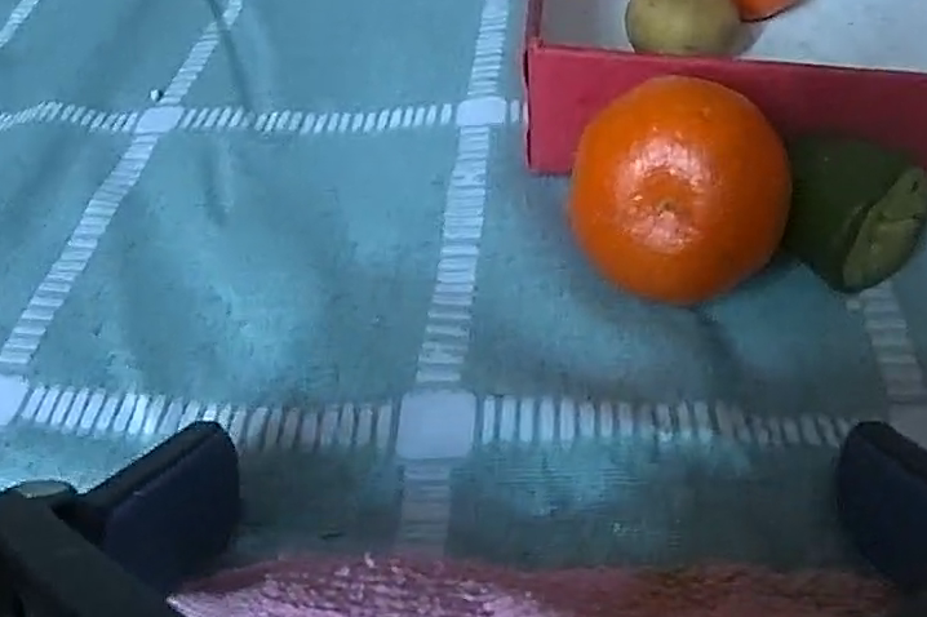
Is a gripper opening of 10 centimeters too small to fit around the orange located at 677,202? True or false? Answer: false
In which direction, left or right, would the orange located at 677,202 need to slide to be horizontally centred in this wrist-camera image? Answer: left
